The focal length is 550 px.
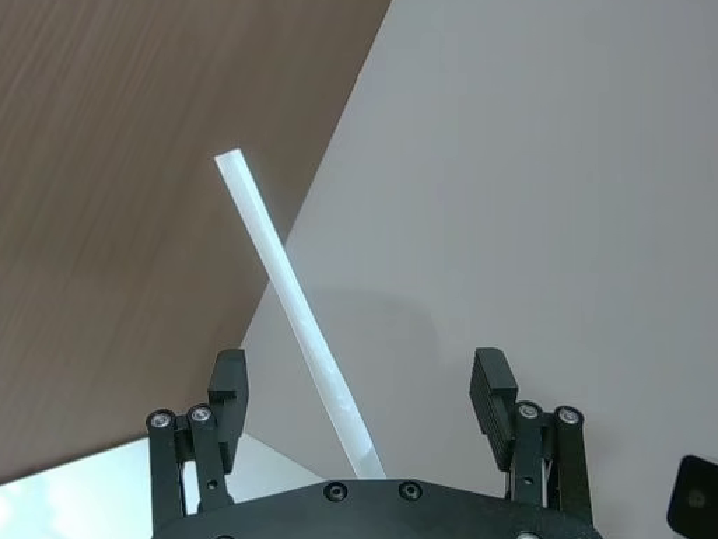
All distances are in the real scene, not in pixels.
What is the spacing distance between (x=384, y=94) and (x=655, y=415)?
1.488 ft

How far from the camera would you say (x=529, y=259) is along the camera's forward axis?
0.57 m

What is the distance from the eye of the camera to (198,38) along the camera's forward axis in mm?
434

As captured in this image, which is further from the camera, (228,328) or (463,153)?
(228,328)

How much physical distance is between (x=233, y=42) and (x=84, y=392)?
34.8cm

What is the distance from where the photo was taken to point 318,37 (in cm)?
59.8

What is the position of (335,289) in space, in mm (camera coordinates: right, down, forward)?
(-31, 25, 703)

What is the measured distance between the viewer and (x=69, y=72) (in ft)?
1.13

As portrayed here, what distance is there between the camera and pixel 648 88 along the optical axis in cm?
52.2

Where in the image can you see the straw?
(296,315)

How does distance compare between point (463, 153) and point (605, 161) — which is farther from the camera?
point (463, 153)

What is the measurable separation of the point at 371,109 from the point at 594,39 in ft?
0.85

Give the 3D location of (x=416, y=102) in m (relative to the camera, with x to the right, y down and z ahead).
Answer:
(0.068, -0.199, 0.654)

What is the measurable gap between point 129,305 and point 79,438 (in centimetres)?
14.5

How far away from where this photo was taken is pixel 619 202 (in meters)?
0.53

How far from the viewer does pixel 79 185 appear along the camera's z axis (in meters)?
0.39

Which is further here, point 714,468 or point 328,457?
point 328,457

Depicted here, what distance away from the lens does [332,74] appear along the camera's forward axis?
664 mm
